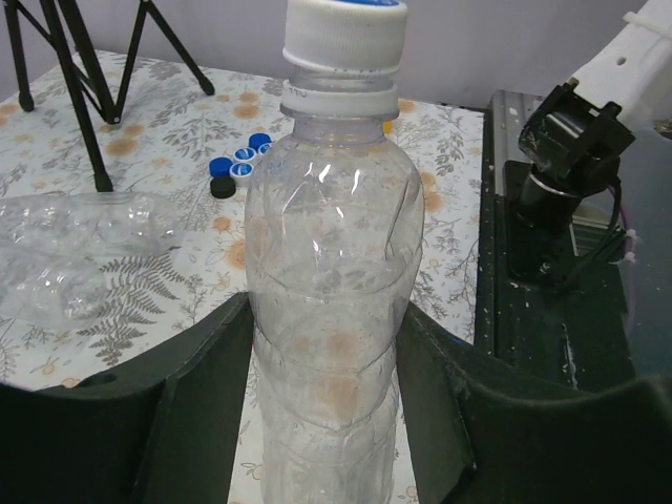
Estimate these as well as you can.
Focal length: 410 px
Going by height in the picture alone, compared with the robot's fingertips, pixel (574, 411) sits lower.
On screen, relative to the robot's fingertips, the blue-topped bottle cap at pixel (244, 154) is higher.
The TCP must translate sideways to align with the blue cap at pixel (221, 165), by 0.132 m to the left.
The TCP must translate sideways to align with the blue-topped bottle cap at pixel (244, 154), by 0.106 m to the left.
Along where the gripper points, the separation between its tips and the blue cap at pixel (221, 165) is 0.326 m.
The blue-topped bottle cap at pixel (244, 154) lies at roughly 0.518 m from the camera.
